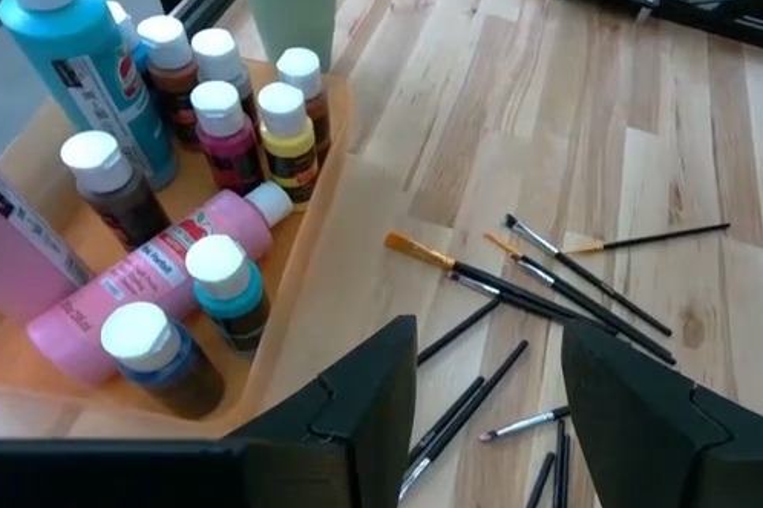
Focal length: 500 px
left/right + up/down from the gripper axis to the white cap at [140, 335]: Left: 14.5 centimeters, down: 4.8 centimeters
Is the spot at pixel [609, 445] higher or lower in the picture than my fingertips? Lower
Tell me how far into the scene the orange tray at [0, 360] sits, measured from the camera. 29.4 centimeters
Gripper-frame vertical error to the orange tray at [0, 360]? Down: 10.0 centimeters
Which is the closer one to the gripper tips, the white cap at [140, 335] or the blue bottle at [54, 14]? The white cap
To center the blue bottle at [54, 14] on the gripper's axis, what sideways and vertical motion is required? Left: 21.3 centimeters, up: 8.9 centimeters
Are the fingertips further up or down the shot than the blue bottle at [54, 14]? Down
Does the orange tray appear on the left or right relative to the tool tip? Left
